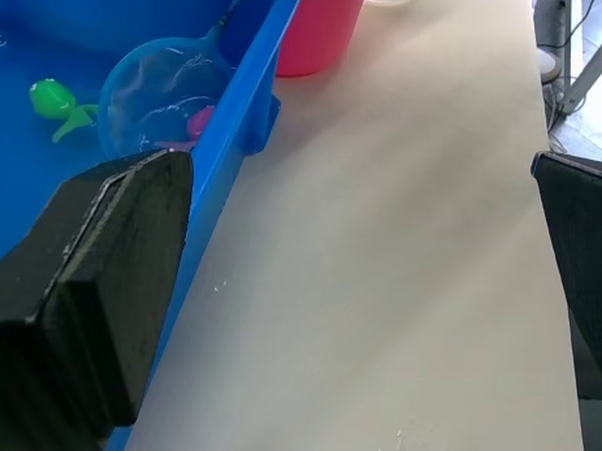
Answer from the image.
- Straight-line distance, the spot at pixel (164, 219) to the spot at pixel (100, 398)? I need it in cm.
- Somewhere around 2.7 cm.
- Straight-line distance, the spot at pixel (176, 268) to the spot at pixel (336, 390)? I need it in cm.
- Somewhere around 14.0 cm.
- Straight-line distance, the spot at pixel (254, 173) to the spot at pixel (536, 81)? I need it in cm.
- Somewhere around 23.6 cm.
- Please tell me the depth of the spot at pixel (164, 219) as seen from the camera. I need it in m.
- About 0.082 m.
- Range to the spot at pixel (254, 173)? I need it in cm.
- 27.1 cm or so.
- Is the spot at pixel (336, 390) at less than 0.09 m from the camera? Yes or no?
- no
